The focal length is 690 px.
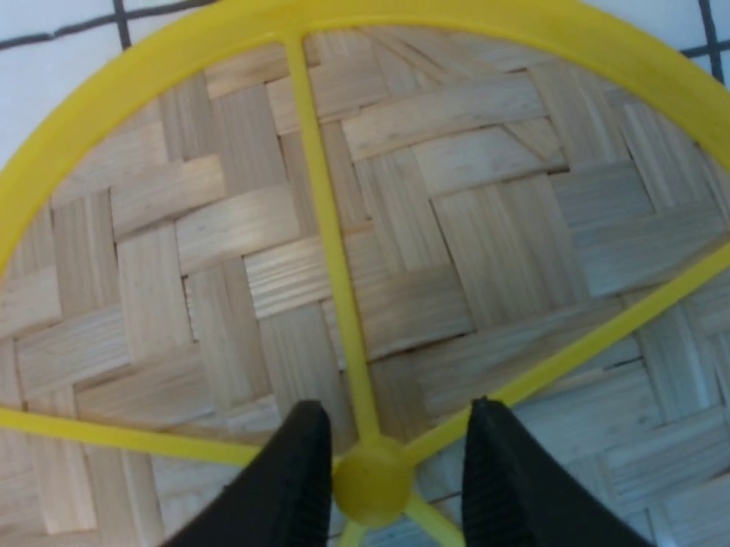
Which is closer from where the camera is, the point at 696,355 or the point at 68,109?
the point at 696,355

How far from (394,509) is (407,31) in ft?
0.341

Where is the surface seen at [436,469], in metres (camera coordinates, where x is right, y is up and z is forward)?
(0.014, -0.038, 0.130)

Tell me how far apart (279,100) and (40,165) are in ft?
0.192

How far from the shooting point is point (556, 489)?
8.5 centimetres

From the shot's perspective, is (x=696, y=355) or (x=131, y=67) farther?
(x=131, y=67)

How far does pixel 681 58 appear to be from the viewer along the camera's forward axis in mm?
153

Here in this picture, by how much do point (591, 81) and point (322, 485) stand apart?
0.106m

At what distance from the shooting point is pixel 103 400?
0.147 m

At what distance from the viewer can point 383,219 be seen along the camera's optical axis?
0.142 meters

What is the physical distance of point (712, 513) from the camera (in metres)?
0.133

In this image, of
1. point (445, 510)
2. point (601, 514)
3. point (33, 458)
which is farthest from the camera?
point (33, 458)

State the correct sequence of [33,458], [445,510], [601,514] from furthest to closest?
[33,458] → [445,510] → [601,514]

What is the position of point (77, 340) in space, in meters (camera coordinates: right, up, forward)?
(-0.062, -0.015, 0.151)

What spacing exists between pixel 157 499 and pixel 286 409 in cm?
3.3

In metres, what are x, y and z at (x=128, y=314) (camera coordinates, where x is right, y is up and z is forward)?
(-0.051, -0.009, 0.149)

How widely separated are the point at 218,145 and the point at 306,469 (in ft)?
0.290

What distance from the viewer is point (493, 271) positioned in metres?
0.137

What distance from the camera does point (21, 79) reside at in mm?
177

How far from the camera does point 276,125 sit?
15.4cm

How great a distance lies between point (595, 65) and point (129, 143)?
107mm

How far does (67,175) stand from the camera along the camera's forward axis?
16.2 centimetres

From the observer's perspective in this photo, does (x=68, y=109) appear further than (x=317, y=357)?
Yes
